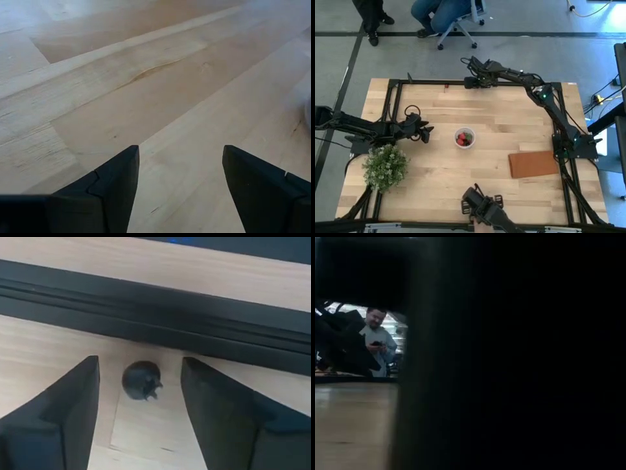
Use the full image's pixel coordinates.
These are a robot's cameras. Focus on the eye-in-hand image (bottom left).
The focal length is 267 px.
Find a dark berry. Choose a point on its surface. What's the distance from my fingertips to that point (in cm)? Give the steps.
Where the fingertips would meet: at (145, 370), depth ≈ 10.9 cm
Dark berry: at (142, 380), depth ≈ 9.0 cm
Forward = object depth - fingertip depth = 9.0 - 10.9 = -1.9 cm
Right of the fingertips ≈ -0.3 cm
Down from the fingertips ≈ 0.0 cm
Straight-line distance = √(forward² + right² + down²) = √((-1.9)² + (-0.3)² + 0.0²) = 1.9 cm
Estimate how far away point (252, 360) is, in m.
0.087
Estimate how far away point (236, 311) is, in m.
0.087
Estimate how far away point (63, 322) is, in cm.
9.5
